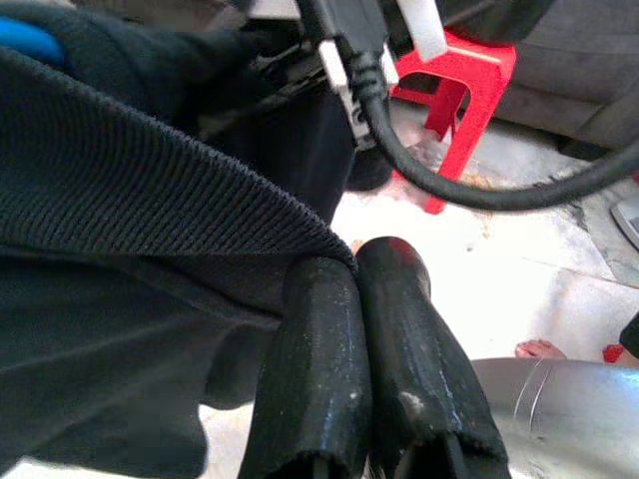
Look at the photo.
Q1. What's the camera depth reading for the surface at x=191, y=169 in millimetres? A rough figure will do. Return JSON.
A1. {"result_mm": 72}

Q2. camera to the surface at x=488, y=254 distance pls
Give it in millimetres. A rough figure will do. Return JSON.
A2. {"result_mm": 1011}

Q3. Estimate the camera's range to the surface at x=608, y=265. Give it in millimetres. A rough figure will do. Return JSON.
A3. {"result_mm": 1070}

